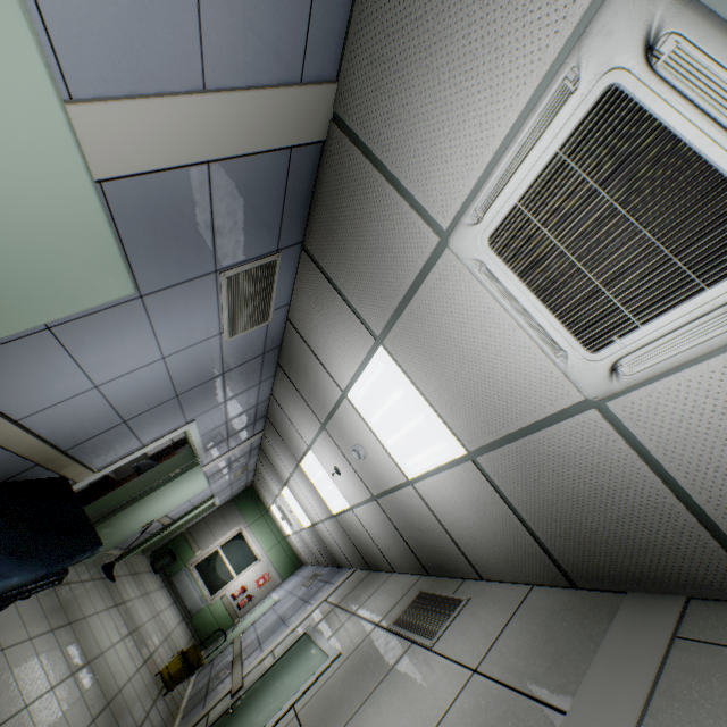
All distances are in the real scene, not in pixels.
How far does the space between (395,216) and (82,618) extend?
6213 mm

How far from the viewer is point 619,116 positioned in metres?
1.06

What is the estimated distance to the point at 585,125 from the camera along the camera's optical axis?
1.13m

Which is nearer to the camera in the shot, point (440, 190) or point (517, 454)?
point (440, 190)

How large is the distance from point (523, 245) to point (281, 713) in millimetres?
4481

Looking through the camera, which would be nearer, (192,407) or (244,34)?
(244,34)

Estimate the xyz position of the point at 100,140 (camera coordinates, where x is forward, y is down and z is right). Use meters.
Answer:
(1.41, -0.86, -1.02)

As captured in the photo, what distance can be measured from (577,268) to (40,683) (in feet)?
17.4

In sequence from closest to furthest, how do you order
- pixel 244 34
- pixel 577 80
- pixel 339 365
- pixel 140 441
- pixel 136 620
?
pixel 577 80, pixel 244 34, pixel 339 365, pixel 140 441, pixel 136 620

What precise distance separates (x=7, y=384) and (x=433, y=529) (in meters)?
3.31

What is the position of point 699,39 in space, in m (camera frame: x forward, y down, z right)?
(0.90, -0.80, 0.83)

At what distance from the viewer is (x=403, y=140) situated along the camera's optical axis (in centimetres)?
171

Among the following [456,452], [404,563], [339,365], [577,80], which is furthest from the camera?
[404,563]

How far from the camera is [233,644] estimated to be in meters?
7.57

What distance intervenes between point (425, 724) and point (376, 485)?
6.44ft

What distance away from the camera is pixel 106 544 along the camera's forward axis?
18.9ft

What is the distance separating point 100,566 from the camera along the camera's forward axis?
20.8 ft

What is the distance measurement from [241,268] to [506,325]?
6.08 feet

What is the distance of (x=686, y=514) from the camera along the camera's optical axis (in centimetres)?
150

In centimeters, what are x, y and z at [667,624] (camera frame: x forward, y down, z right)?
(162, 116, 135)

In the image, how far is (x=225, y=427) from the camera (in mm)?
5398

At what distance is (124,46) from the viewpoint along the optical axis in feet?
4.12

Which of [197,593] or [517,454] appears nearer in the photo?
[517,454]
